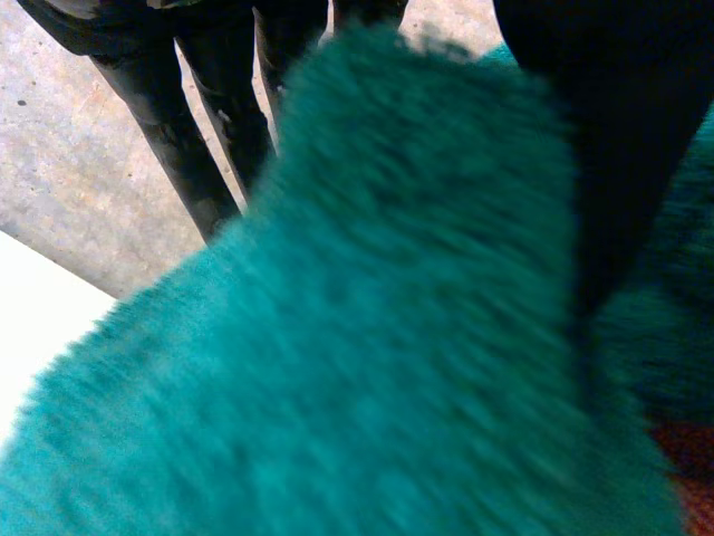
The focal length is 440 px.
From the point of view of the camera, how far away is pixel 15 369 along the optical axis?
1.055 ft

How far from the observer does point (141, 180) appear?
452mm

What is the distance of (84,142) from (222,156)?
0.461ft

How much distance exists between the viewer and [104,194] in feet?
1.48

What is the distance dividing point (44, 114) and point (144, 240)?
0.516ft

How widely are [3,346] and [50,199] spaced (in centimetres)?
18.0

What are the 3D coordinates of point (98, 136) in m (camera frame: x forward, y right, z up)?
(0.444, -0.265, 0.138)

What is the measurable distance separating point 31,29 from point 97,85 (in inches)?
3.05

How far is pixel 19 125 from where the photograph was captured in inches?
17.22

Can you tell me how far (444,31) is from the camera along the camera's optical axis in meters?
0.46

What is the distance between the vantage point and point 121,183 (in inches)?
17.76

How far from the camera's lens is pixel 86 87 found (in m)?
0.44

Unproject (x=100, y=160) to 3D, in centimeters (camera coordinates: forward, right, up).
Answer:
(44.7, -26.4, 11.5)

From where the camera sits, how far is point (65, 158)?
0.44m

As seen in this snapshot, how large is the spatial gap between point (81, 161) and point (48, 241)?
9.1cm

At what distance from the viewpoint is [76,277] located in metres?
0.44

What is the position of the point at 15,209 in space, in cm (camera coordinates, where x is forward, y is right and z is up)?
(44.6, -35.3, 6.4)
